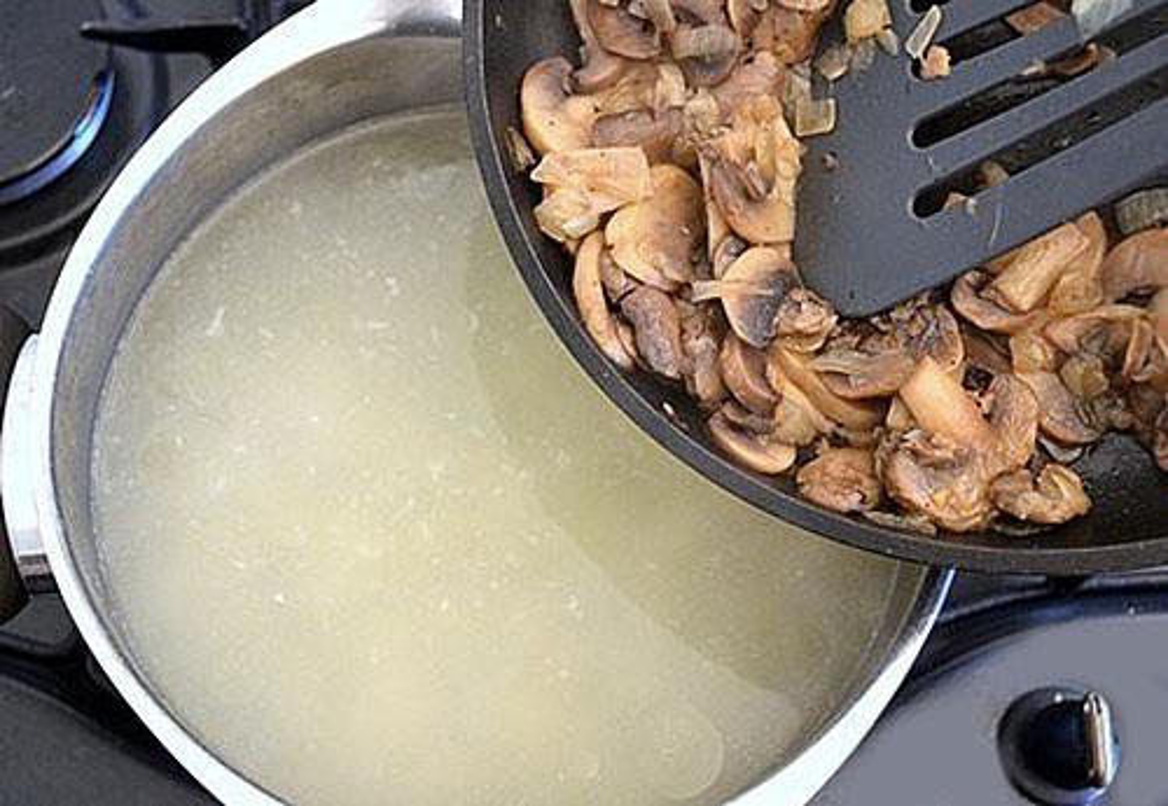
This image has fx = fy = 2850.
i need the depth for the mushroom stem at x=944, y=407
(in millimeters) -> 727 mm
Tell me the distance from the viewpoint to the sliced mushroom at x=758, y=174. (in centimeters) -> 73.7 cm
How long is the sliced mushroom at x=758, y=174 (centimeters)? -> 3.7 cm
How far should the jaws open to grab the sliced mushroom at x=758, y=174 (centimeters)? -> 2.3 cm
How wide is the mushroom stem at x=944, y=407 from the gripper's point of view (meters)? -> 0.014 m
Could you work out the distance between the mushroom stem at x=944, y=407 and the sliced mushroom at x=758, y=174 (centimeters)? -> 7.7 cm
